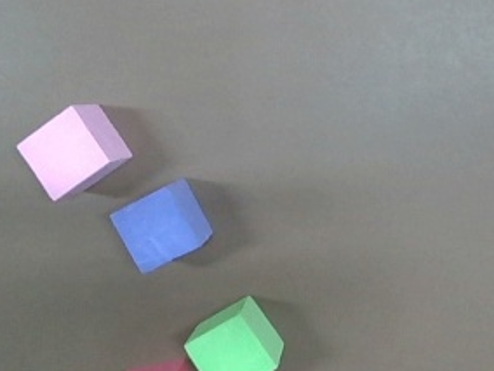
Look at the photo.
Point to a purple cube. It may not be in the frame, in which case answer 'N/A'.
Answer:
[160, 225]
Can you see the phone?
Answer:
Nope.
